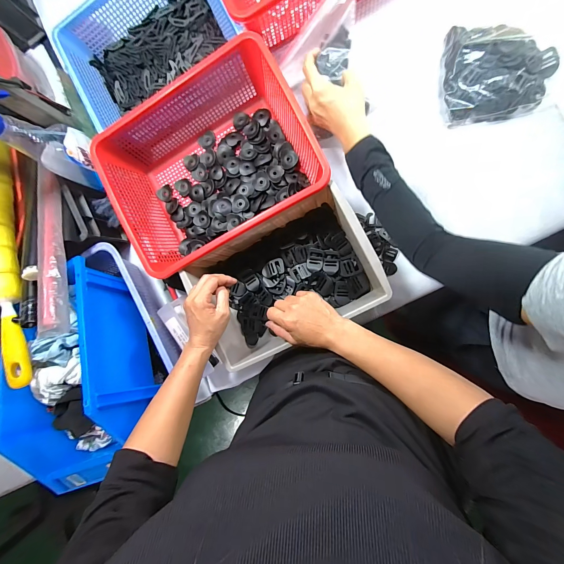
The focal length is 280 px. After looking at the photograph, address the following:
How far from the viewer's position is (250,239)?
1.654ft

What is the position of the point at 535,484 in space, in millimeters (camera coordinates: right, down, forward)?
(202, 161, 221)

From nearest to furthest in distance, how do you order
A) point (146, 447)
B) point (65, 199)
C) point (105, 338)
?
point (146, 447)
point (105, 338)
point (65, 199)

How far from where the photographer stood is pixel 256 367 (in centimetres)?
58.5

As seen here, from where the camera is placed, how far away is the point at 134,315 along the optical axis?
53.5cm

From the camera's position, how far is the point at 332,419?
0.29 m

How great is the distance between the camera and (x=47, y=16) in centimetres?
64.1

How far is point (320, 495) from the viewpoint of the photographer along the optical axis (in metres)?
0.18

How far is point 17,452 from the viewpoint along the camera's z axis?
1.482 ft

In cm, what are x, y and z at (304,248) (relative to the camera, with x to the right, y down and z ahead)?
(4.2, -6.1, 50.6)

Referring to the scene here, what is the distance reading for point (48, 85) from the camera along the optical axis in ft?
2.11

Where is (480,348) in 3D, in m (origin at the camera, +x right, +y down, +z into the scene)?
(0.388, 0.130, 0.541)

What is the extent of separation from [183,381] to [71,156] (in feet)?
1.36

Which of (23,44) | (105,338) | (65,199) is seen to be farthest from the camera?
(23,44)

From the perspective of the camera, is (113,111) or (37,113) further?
(113,111)

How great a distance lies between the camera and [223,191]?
0.55 meters

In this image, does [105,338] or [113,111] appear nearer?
[105,338]

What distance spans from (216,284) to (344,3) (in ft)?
1.46

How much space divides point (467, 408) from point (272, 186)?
1.464 ft

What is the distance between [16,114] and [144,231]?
262 millimetres

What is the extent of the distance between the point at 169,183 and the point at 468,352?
71.3 centimetres

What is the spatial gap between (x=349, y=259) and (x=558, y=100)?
42.2 centimetres

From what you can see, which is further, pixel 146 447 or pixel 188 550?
pixel 146 447
